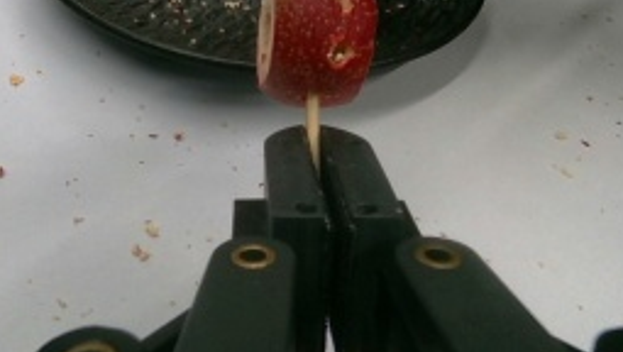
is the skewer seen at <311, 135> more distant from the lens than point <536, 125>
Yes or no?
no
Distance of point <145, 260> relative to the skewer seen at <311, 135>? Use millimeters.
roughly 77mm
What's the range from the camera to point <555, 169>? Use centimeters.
roughly 20.4cm
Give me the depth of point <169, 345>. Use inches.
roughly 2.6in
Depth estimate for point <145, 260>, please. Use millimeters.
roughly 150mm
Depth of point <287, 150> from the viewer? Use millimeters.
roughly 97mm
